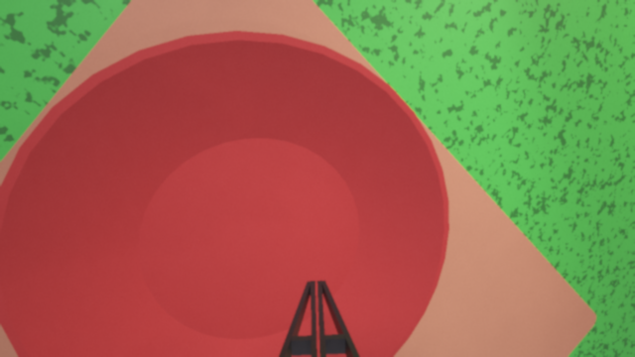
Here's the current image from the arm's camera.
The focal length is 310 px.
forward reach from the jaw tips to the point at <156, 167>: 3 centimeters
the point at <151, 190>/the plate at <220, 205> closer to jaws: the plate at <220, 205>
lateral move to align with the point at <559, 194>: 17 centimeters right
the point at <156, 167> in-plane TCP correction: 7 centimeters left, 4 centimeters up
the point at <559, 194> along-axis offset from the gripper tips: 10 centimeters
